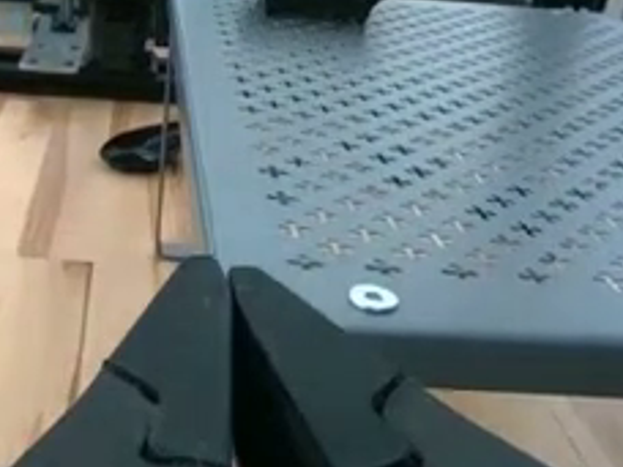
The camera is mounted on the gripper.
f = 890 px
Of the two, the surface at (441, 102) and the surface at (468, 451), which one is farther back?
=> surface at (441, 102)
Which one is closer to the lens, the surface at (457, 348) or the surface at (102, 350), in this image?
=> surface at (457, 348)
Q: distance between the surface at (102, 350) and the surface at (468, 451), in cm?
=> 40.2
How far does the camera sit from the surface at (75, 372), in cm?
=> 43.0
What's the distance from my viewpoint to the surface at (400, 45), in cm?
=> 38.1
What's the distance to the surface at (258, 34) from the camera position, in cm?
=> 37.4
